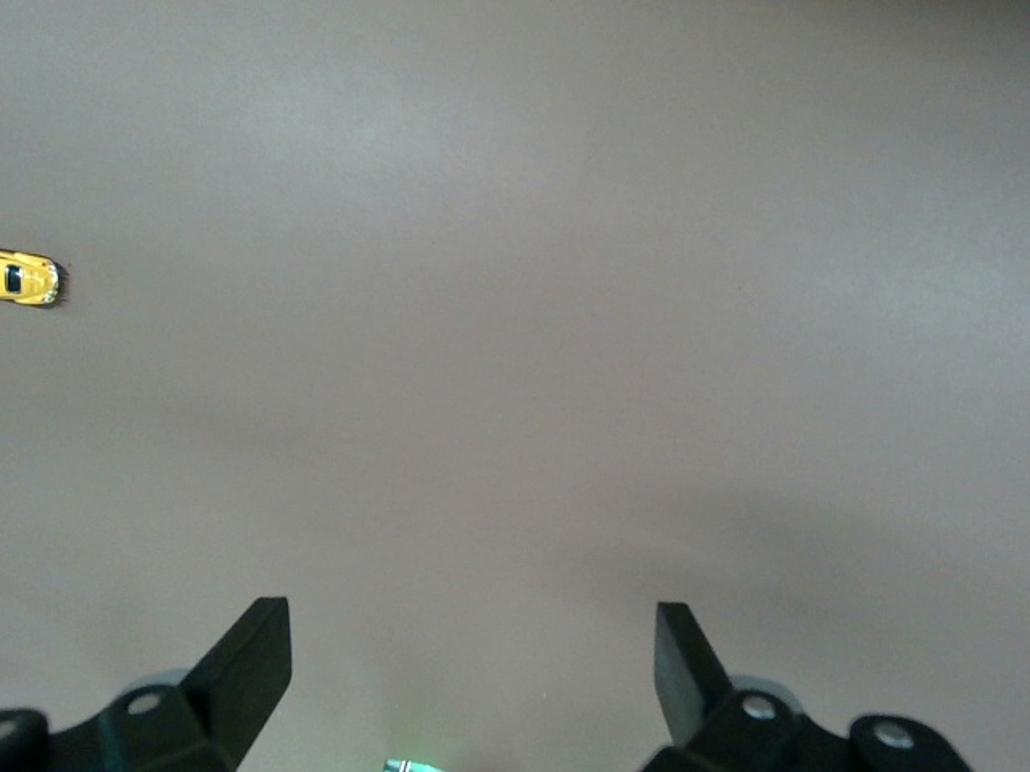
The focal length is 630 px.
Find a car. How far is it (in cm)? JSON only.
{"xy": [29, 279], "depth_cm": 57.0}
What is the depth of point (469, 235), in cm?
55.3
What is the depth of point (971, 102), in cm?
50.3
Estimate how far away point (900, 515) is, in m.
0.56
